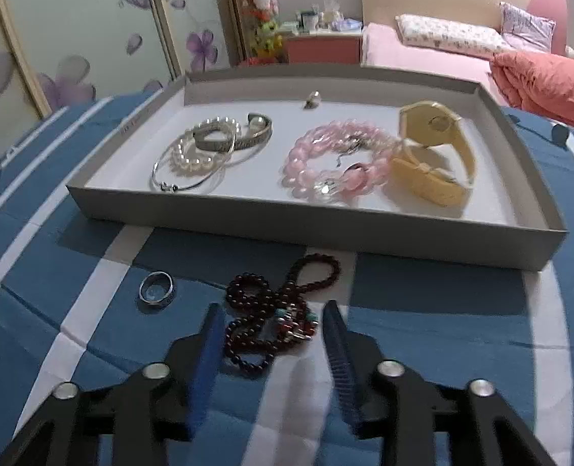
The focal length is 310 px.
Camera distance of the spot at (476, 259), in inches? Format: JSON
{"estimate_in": 5.8}

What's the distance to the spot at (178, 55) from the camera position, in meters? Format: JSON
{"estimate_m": 1.353}

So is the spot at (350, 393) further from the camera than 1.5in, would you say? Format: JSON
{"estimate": true}

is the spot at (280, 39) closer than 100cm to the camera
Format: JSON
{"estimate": false}

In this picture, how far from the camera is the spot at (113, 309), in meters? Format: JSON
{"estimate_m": 0.157}

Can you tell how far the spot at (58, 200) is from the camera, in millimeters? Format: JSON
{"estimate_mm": 240}

